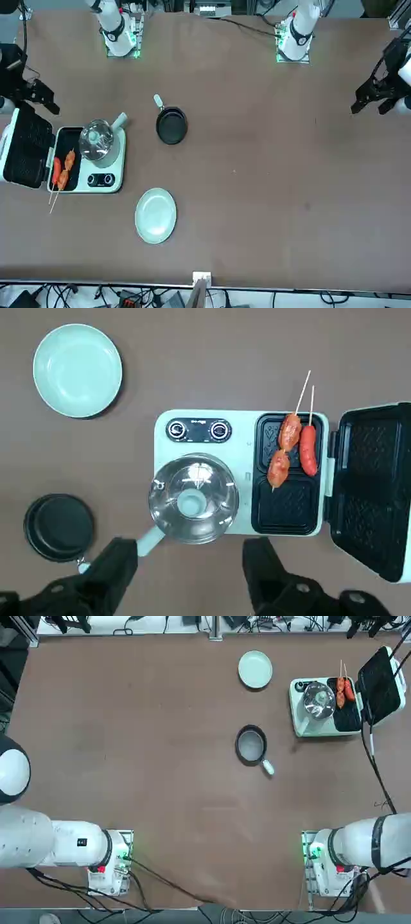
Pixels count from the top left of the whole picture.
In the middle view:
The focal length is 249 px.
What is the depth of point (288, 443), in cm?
48.4
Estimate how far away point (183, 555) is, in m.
0.589
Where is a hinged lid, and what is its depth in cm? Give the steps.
Location: (372, 487)
Endpoints: (370, 408), (370, 568)
Size in pixels = 568 - 408 = 160 px
Actual size ≈ 25.4 cm
Distance = focal length · actual size / size in pixels = 249 · 25.4 / 160 = 39.5 cm
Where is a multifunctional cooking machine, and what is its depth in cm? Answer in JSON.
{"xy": [247, 468], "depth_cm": 51.0}
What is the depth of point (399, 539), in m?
0.340
